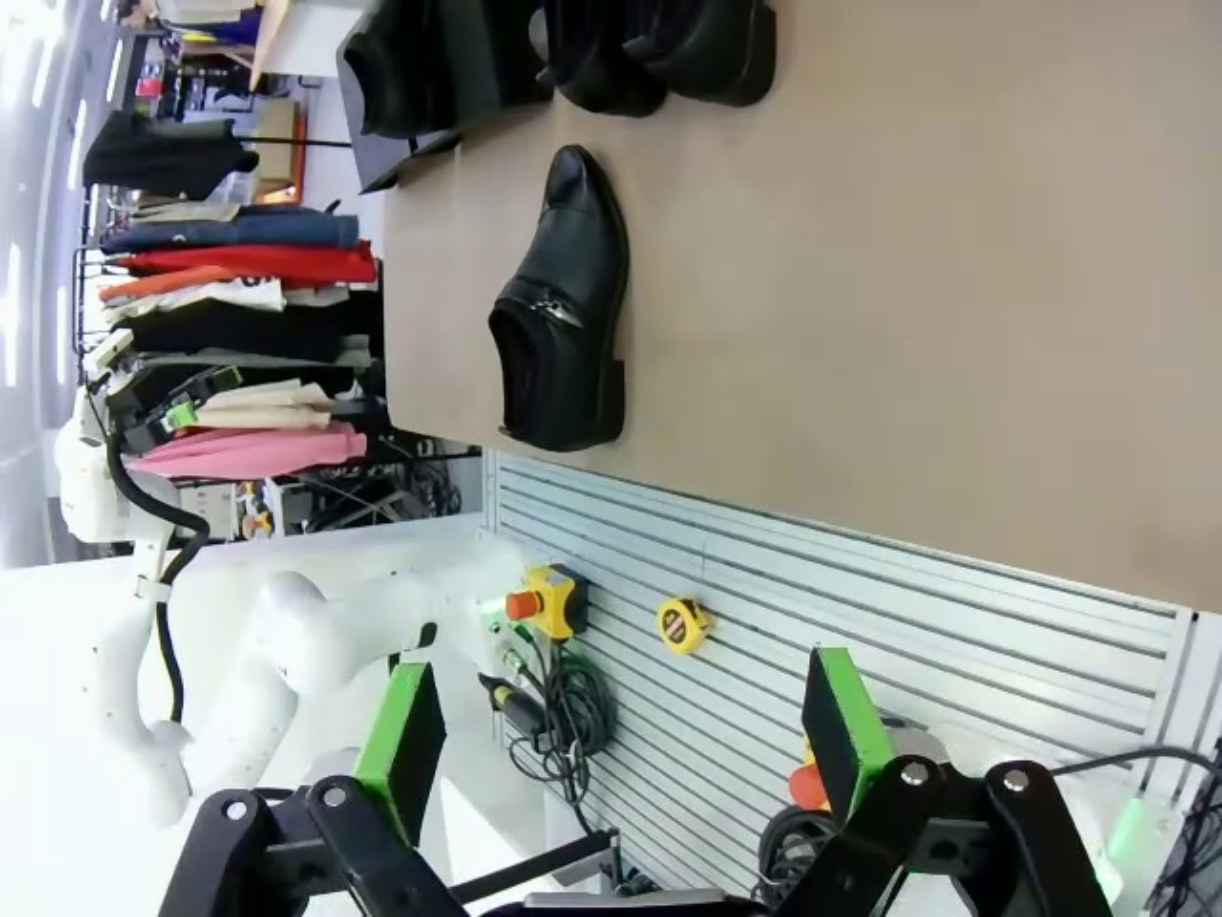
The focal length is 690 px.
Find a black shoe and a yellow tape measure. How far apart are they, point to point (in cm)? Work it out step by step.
Black shoe: at (554, 316), depth ≈ 54.9 cm
Yellow tape measure: at (684, 621), depth ≈ 73.9 cm
Offset across the image ≈ 31.5 cm
Depth offset = 73.9 − 54.9 = 19.0 cm
Total distance = √(offset across the image² + depth offset²) = √(31.5² + 19.0²) = 36.8 cm
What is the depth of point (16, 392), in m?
3.569
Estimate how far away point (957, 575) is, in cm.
49.8
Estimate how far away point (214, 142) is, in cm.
160.4
